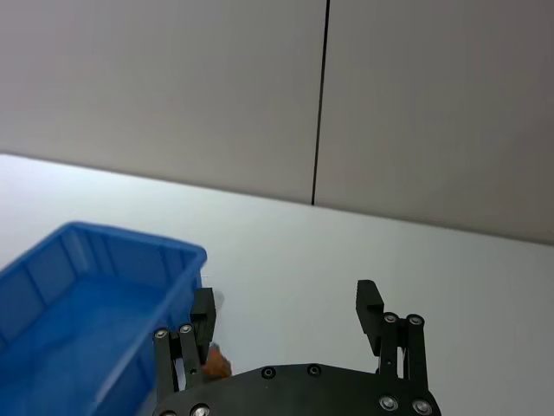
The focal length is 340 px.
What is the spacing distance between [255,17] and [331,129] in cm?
17.6

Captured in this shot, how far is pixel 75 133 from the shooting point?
0.626 meters

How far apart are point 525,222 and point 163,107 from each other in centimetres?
55.7

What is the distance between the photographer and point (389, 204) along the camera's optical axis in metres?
0.514

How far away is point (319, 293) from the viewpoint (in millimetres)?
393

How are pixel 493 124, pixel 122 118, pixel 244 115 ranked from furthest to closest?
pixel 122 118 > pixel 244 115 > pixel 493 124

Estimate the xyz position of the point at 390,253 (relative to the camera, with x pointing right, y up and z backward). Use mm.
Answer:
(153, -59, -450)

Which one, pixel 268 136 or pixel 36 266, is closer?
pixel 36 266

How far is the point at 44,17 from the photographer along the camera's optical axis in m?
0.524

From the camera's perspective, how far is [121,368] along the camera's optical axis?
0.785 ft

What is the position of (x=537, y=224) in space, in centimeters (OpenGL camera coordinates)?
(35.2, -2.1, -45.5)

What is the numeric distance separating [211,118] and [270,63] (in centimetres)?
12.8

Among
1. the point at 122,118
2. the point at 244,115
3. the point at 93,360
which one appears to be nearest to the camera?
the point at 93,360

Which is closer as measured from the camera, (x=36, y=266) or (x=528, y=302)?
(x=36, y=266)

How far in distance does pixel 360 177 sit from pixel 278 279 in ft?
0.664

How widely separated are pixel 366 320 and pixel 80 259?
1.200 ft

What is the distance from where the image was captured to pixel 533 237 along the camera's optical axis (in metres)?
0.467

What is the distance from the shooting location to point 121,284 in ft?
1.303

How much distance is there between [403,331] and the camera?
0.483 ft

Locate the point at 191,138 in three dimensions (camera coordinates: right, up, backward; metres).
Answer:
(-0.137, 0.116, -0.560)

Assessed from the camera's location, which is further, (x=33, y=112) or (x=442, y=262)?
(x=33, y=112)

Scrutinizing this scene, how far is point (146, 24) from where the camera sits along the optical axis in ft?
1.590

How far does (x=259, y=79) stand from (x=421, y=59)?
0.210m
